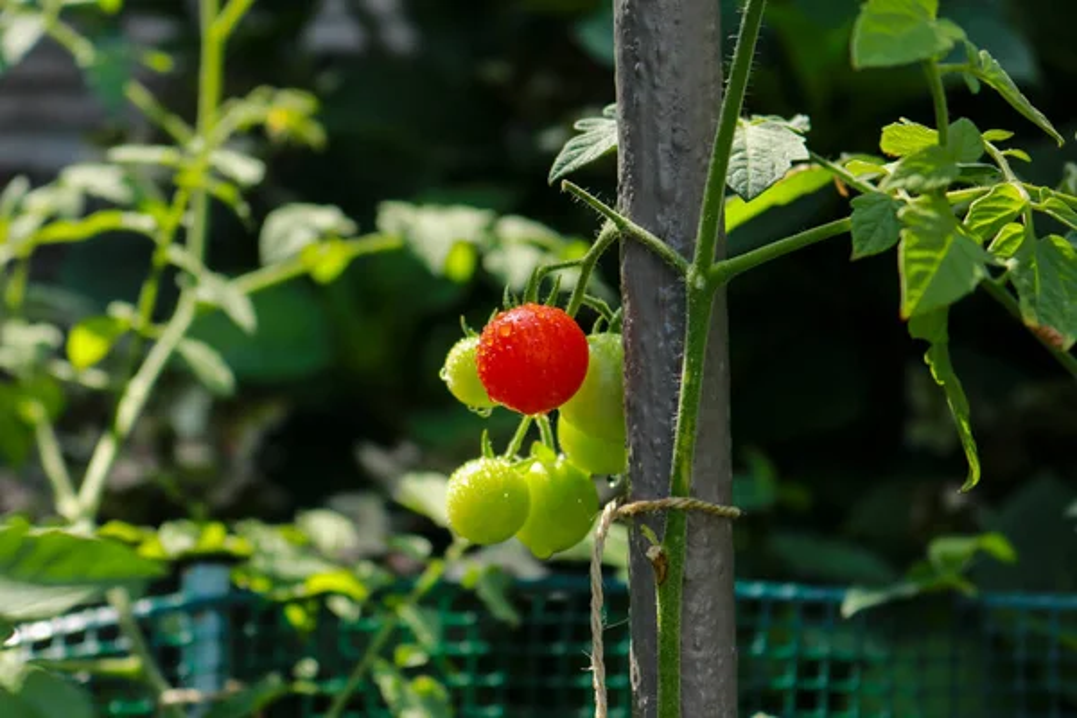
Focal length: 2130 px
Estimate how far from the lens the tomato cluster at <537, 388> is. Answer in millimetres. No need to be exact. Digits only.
532
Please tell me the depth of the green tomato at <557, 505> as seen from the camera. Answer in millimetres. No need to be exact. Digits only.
567
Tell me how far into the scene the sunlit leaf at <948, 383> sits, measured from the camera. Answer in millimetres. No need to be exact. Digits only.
510
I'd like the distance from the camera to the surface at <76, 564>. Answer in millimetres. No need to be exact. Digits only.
557
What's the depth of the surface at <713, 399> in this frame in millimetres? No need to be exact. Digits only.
553
